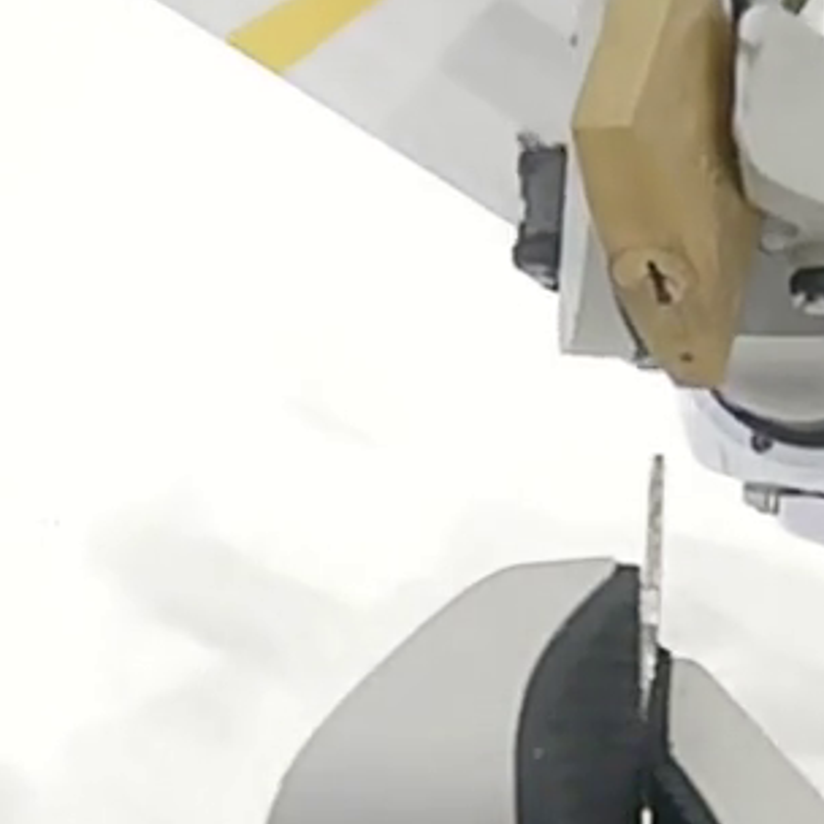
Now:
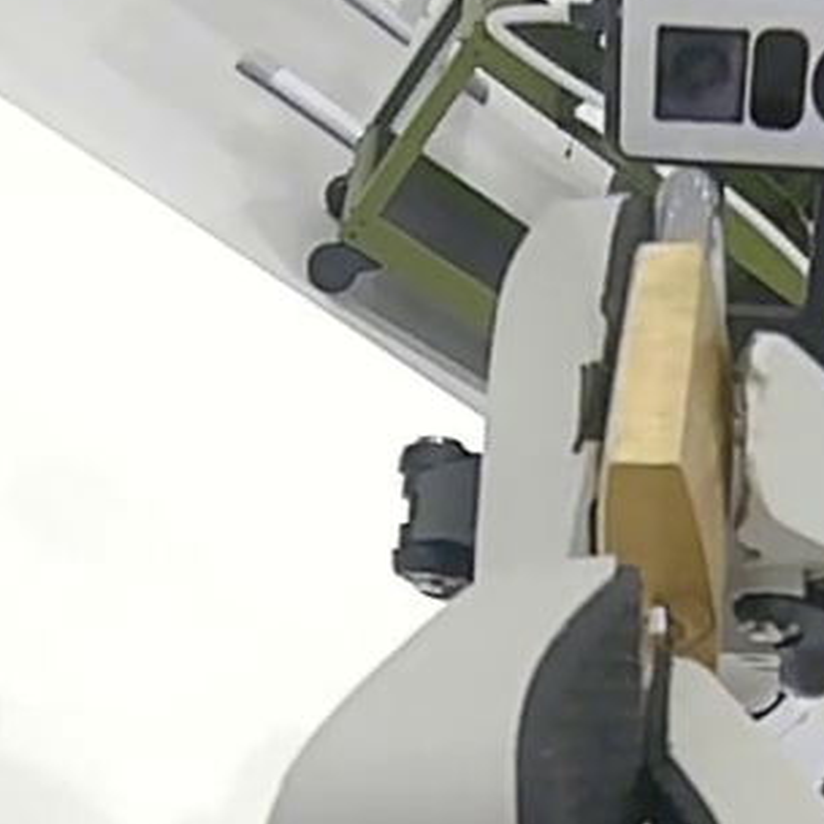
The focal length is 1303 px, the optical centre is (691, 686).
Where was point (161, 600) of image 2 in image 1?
[432, 510]
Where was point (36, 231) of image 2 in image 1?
[327, 195]
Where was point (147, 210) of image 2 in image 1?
[428, 183]
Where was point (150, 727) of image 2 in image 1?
[418, 619]
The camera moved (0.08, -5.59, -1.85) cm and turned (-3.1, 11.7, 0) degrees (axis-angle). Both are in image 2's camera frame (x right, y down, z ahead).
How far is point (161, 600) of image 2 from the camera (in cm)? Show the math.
Match in image 1: (432, 510)
Lens distortion: small
Corrected for the turn = (432, 510) rotated by (3.1, -11.7, 0) degrees = (135, 423)
Disparity in y = 423 - 600 = -177 px
Pixels from centre = 423 - 686 = -263 px
Depth = (focal length * move down - pixels from centre * move ahead) / disparity = (1303 * (-5.59) - (-263) * (-1.85)) / (-177) = (-7283.77 - 486.55) / (-177) = -7770.32 / (-177) = 43.9 cm
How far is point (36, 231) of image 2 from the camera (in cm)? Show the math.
Match in image 1: (327, 195)
Lens distortion: too large to triangulate
Depth ≈ 52.3 cm
